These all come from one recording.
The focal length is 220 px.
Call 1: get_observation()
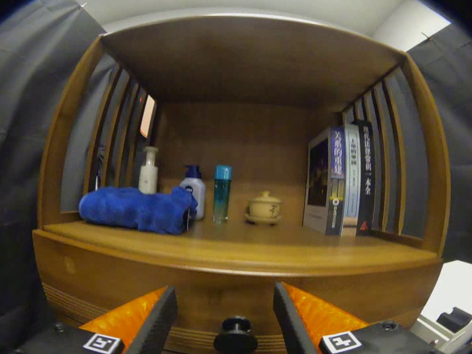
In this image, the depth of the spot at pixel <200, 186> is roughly 52.6 cm.
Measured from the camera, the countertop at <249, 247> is 27.4 cm away.
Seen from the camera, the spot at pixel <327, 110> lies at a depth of 61.2 cm.
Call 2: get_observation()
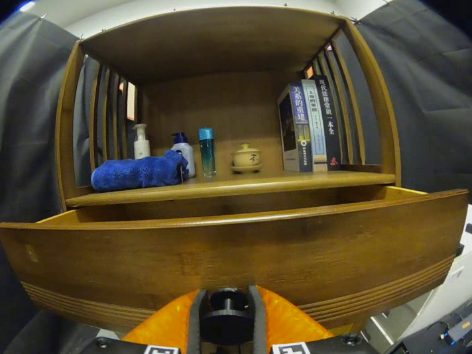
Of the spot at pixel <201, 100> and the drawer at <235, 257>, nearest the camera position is the drawer at <235, 257>.
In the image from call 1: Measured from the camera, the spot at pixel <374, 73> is 36.2 cm away.
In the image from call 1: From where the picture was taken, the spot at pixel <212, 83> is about 52.6 cm away.
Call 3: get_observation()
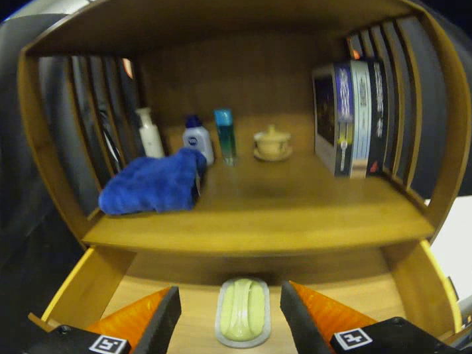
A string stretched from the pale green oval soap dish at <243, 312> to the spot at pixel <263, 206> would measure 18.7 cm.
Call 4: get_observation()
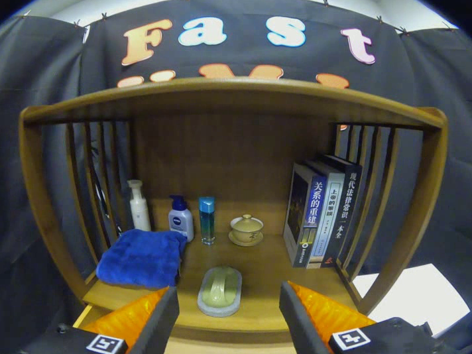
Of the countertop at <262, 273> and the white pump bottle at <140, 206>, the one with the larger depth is the white pump bottle.
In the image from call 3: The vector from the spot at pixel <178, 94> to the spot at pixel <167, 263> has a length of 48.0 cm.
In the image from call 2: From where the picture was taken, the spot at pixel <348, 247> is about 14.3 cm away.
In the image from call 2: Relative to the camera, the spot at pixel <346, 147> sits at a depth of 45.8 cm.
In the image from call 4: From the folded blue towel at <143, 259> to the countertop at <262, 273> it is 26.9 cm.
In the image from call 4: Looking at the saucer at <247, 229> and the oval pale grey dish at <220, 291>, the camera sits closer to the oval pale grey dish.
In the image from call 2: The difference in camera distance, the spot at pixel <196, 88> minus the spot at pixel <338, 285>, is 52.4 cm.
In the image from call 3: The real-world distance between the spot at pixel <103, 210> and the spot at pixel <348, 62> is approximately 53.5 cm.
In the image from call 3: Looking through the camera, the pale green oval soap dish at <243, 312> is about 25.0 cm away.
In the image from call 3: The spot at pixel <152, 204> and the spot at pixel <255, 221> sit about 16.5 cm from each other.
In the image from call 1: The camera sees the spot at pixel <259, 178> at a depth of 60.0 cm.
